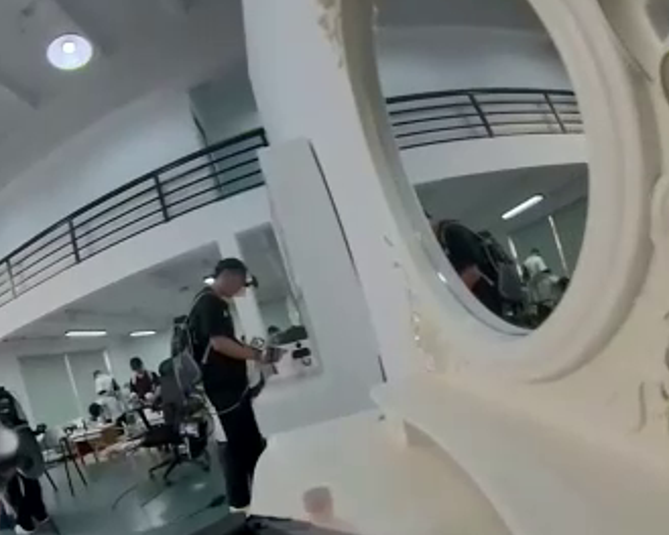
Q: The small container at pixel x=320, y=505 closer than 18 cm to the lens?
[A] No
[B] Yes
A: [A]
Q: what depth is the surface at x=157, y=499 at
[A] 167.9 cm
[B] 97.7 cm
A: [A]
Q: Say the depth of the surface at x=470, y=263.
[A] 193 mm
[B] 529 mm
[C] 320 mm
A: [B]
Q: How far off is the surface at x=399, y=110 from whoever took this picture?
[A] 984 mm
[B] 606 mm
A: [B]
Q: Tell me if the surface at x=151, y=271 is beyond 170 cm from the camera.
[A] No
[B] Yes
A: [B]
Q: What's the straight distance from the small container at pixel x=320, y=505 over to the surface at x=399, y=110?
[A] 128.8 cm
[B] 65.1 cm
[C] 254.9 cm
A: [B]
